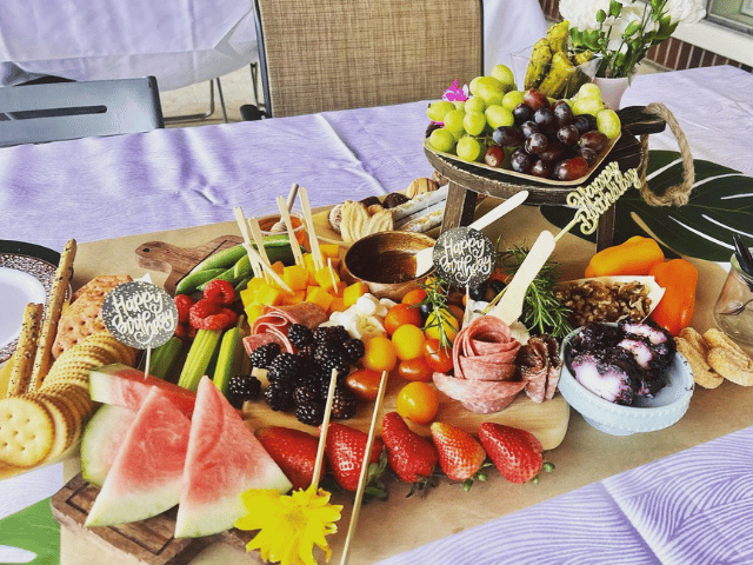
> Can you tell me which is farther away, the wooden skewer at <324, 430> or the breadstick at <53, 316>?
breadstick
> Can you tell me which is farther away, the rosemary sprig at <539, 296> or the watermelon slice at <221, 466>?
rosemary sprig
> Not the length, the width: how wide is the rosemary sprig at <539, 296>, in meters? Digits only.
0.039
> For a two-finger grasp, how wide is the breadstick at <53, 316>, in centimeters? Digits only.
1.5
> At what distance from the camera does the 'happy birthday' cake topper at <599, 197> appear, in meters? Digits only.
0.871
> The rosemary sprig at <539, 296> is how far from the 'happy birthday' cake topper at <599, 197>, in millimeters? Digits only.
112
